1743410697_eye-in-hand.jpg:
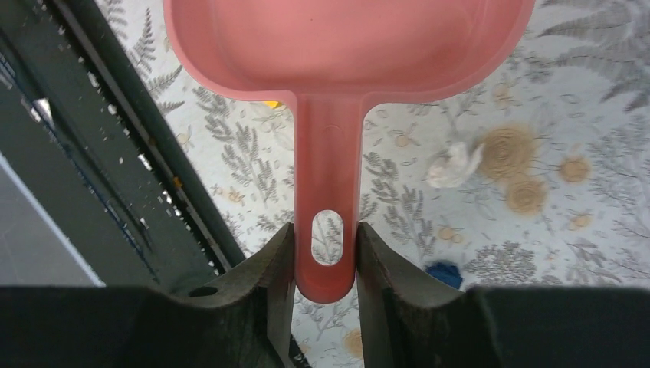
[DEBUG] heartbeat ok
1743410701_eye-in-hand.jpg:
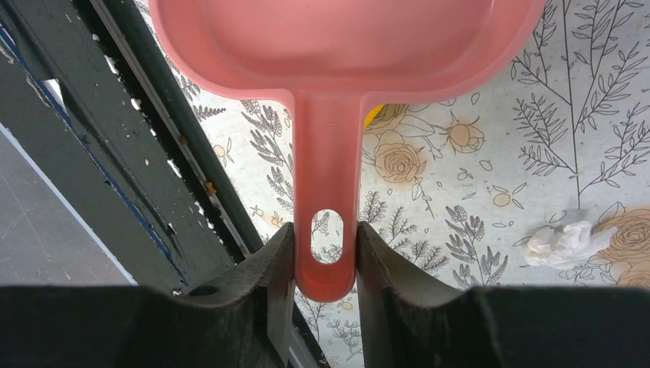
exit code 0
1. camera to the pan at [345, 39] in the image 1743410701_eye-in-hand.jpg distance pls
0.135 m, roughly.
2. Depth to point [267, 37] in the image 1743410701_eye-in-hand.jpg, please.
0.137 m.
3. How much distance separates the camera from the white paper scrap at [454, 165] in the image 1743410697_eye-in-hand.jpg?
Depth: 0.246 m.
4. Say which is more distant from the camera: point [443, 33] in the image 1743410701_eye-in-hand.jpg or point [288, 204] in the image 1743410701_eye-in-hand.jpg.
Point [288, 204] in the image 1743410701_eye-in-hand.jpg.
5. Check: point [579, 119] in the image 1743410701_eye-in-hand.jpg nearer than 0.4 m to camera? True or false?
true
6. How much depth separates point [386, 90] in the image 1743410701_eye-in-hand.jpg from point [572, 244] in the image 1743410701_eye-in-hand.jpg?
Around 0.068 m deeper.
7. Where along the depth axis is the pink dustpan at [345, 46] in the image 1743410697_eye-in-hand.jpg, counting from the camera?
I'd say 0.146 m.
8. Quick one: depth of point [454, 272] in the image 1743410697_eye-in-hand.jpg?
It's 0.280 m away.
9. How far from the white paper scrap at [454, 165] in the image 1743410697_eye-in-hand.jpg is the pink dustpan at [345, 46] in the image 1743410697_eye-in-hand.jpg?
It's about 0.140 m.
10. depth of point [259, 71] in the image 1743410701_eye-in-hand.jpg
0.136 m.
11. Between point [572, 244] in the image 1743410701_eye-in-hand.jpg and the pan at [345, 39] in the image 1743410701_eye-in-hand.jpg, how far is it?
Approximately 0.168 m.
